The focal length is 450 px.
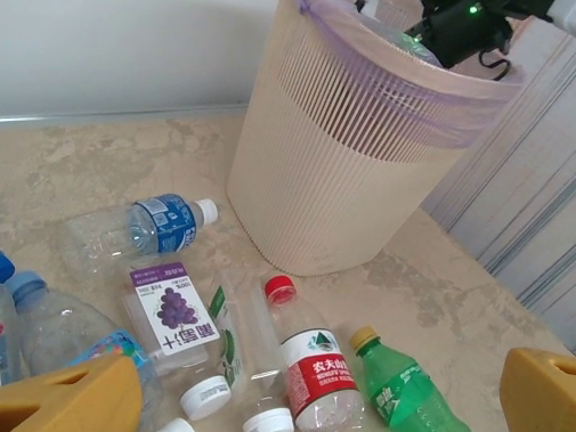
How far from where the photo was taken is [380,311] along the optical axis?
562 mm

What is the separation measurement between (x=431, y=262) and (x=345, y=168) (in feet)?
1.03

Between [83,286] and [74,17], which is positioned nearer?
[83,286]

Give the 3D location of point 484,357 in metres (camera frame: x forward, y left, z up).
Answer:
(0.569, -0.257, -0.185)

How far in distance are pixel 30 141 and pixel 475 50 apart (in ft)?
1.70

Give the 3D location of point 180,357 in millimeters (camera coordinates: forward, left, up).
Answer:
(382, 90, -119)

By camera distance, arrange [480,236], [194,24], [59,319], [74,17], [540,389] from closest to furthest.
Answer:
[540,389], [59,319], [74,17], [194,24], [480,236]

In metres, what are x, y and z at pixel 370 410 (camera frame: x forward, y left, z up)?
(0.447, -0.083, -0.197)

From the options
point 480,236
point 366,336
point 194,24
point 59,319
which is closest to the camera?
point 59,319

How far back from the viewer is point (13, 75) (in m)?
0.62

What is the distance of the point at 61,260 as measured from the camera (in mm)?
453

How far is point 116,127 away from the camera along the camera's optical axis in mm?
636

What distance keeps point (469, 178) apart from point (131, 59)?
60.5cm

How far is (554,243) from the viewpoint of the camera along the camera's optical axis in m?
0.69

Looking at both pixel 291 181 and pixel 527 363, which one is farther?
pixel 291 181

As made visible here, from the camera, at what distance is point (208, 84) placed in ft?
2.74

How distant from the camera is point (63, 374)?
0.281 ft

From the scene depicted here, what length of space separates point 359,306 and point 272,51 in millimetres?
319

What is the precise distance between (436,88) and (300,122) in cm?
13.8

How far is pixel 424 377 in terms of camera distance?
0.43 metres

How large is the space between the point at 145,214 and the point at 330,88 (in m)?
0.22

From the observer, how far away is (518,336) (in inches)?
24.57

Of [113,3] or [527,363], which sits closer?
[527,363]
